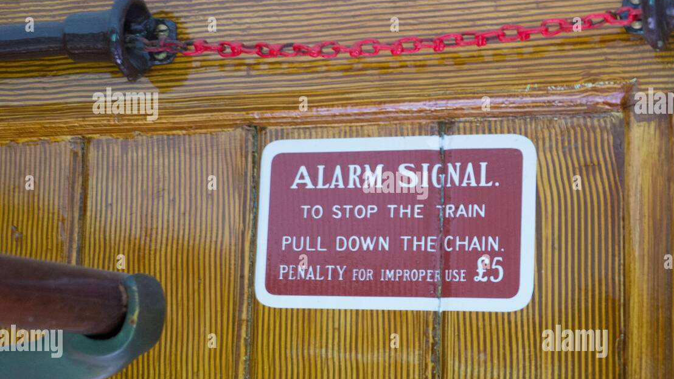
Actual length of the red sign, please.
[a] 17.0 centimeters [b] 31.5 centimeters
a
